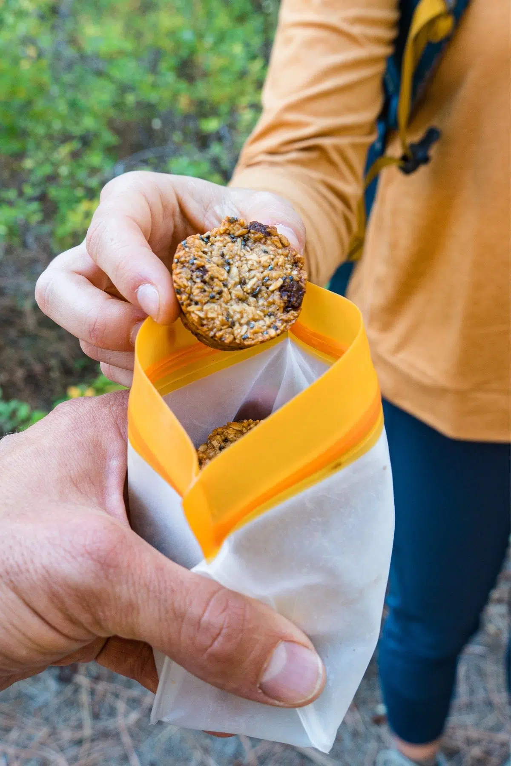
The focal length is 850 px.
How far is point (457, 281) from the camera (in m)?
0.49
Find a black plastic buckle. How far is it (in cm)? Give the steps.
Position in the image: (419, 152)
Opposite edges: (403, 172), (437, 128)
Apparent size = sqrt((437 - 403)^2 + (172 - 128)^2) = 56 px
Actual size: about 3.1 cm
Distance from the camera = focal length * actual size / apparent size = 850 * 3.1 / 56 = 47.1 cm
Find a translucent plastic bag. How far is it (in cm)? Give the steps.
Position in the image: (270, 499)
Opposite edges: (258, 346), (297, 744)
Apparent size = sqrt((297 - 258)^2 + (744 - 346)^2) = 400 px
Actual size: about 15.8 cm
Distance from the camera = focal length * actual size / apparent size = 850 * 15.8 / 400 = 33.6 cm
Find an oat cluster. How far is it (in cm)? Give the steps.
Position in the image: (238, 283)
Opposite edges: (174, 285), (304, 283)
Apparent size = sqrt((304 - 174)^2 + (285 - 283)^2) = 130 px
Actual size: about 5.5 cm
Distance from the camera = focal length * actual size / apparent size = 850 * 5.5 / 130 = 36.0 cm
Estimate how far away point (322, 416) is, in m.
0.31
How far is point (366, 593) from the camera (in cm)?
35.2
